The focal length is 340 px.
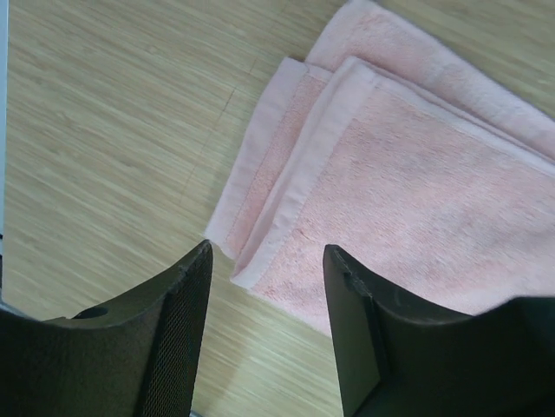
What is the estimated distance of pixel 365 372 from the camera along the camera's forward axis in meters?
0.086

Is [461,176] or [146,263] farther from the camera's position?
[146,263]

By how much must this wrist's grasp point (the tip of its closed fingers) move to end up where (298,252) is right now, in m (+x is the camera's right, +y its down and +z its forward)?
(0.019, 0.013, 0.108)

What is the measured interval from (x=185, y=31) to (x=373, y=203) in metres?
0.167

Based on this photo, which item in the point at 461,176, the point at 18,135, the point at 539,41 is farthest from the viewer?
the point at 18,135

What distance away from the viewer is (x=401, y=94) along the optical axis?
0.200 metres

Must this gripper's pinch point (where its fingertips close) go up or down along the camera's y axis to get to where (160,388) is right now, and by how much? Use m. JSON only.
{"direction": "down", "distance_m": 0.023}

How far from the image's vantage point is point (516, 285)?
0.725 ft

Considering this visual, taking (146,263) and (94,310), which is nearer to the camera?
(94,310)

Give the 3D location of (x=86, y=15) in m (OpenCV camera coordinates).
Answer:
(-0.133, -0.135, 0.233)

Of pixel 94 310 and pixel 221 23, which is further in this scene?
pixel 221 23

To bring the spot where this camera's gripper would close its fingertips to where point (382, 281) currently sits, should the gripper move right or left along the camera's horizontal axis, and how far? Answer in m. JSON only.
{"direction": "right", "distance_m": 0.034}

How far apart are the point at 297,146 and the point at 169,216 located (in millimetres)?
124

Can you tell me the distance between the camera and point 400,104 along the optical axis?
7.96 inches

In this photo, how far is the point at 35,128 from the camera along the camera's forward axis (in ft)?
0.921

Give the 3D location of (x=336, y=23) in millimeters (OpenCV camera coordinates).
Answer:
(33, -108, 195)

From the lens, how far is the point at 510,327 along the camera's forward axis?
40 mm

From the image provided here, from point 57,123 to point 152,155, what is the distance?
0.088 meters

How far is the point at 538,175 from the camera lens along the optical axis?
19.6 centimetres

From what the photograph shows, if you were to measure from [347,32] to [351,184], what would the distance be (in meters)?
0.092

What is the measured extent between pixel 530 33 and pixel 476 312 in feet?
0.568

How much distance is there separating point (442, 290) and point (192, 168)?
0.661ft

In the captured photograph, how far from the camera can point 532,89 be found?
182 mm

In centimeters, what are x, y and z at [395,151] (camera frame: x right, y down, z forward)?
(7.4, -3.7, 21.3)

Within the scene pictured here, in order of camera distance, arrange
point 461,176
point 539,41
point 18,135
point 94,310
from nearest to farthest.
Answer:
point 94,310
point 539,41
point 461,176
point 18,135

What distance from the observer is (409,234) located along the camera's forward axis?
230 millimetres

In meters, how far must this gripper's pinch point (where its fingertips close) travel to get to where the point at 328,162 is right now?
0.099
